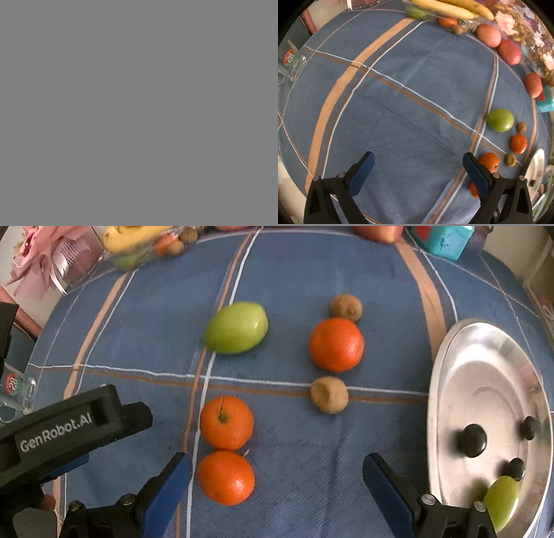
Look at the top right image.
Prompt: closer to camera: pixel (x=491, y=93) or the mango at pixel (x=500, y=120)? Answer in JSON.
Response: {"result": "mango at pixel (x=500, y=120)"}

Prompt: What distance separates pixel (x=398, y=57) from the camera, in centimeters? Answer in JSON.
Response: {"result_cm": 14.0}

Prompt: Pixel (x=474, y=137) is less than 8 cm from camera, true? Answer in JSON.
Response: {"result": false}

Prompt: Camera distance of pixel (x=419, y=112), in centimeters? Answer in JSON.
Response: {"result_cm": 13.2}

